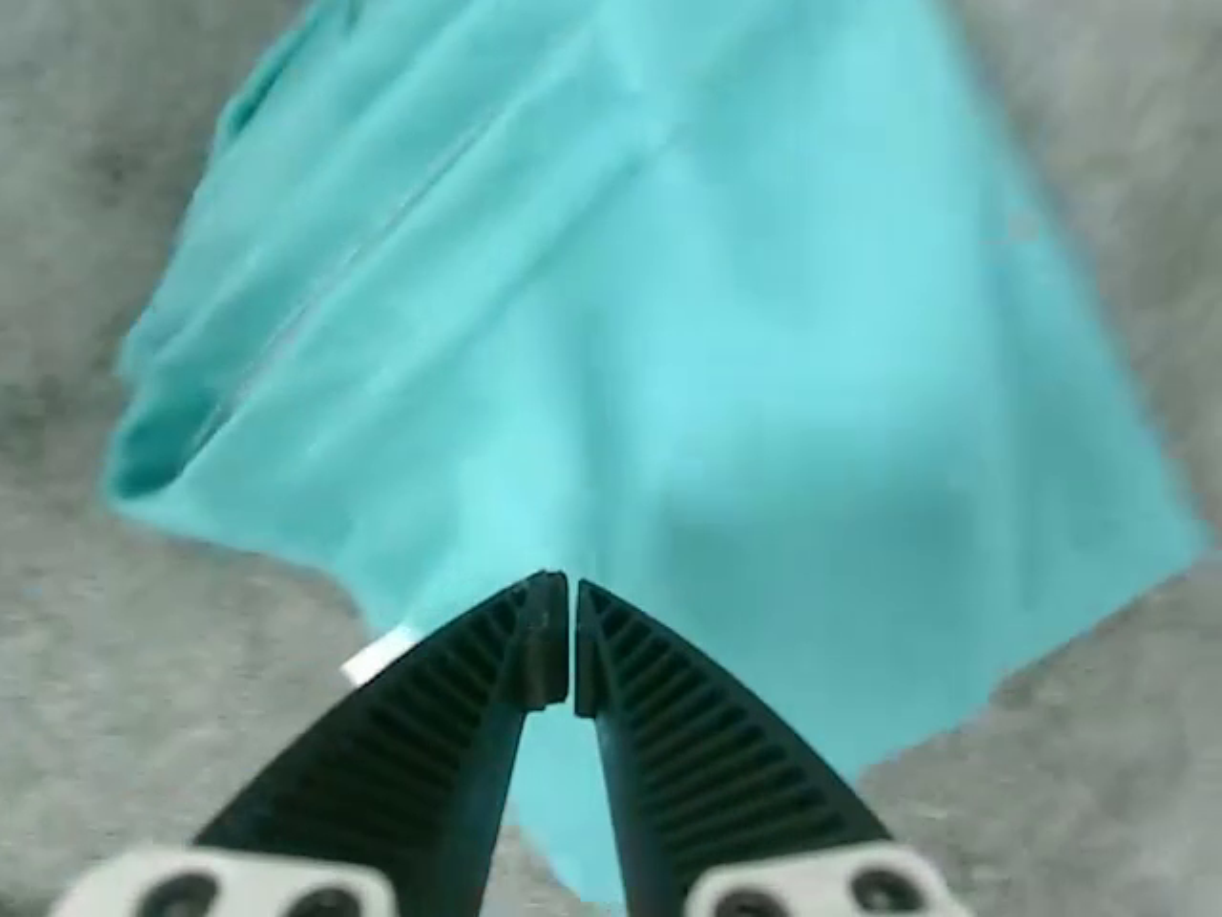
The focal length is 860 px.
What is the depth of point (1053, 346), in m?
0.156
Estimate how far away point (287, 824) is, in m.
0.080
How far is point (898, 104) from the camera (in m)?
0.141
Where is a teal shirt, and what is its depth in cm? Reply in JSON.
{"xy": [764, 325], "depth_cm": 15.3}
